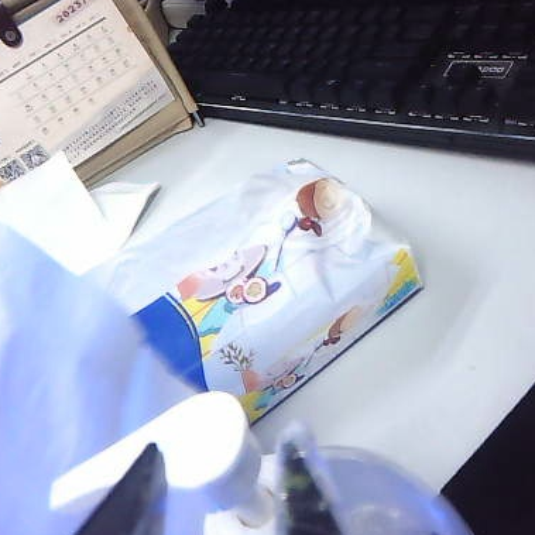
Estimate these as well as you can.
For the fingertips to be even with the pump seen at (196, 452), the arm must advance 1.8cm.
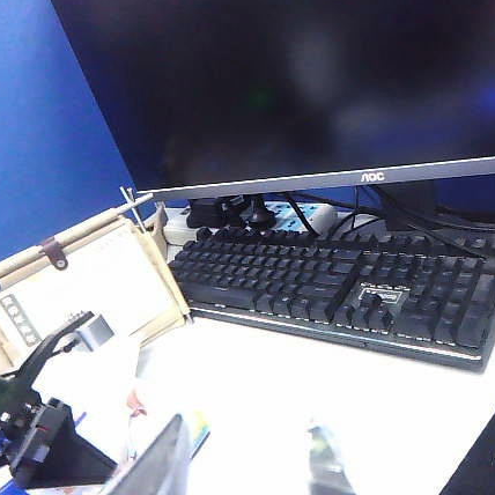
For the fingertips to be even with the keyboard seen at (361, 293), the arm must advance 34.7cm.
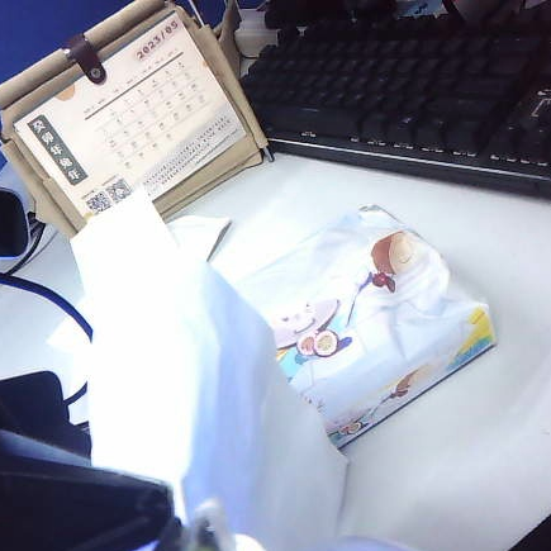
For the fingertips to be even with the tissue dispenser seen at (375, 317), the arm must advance 16.5cm.
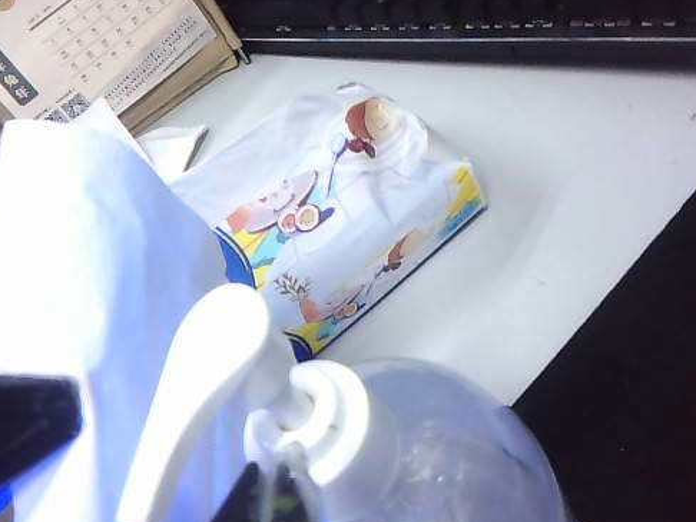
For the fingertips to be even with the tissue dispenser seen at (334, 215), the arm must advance 18.0cm.
